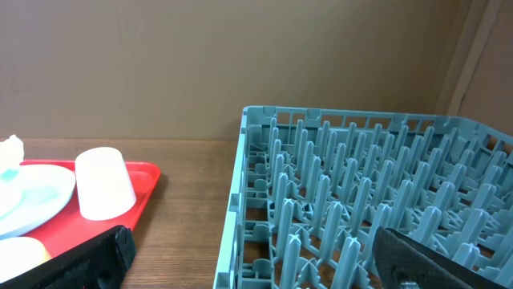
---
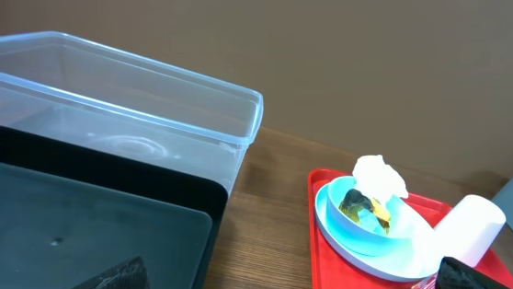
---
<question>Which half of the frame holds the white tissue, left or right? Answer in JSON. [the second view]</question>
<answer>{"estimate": "right"}</answer>
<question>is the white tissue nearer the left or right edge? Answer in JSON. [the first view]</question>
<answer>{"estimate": "left"}</answer>
